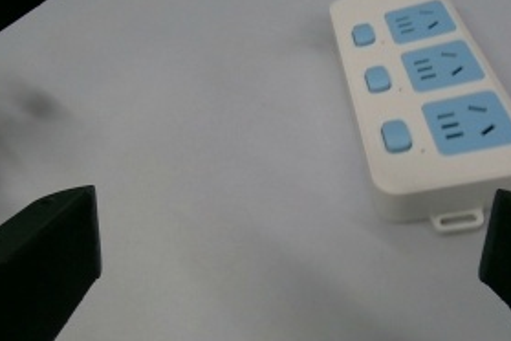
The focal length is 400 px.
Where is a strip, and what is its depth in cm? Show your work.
Pixel: (433, 98)
Edge pixels: (358, 125), (503, 87)
Span in the image = √((503 − 358)² + (125 − 87)²) = 150 px
Physical span ≈ 7.1 cm
Distance = focal length × physical span ÷ span in the image = 400 × 7.1 ÷ 150 = 18.9 cm
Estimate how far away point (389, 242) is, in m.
0.192
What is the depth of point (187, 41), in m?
0.356
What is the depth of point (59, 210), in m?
0.080
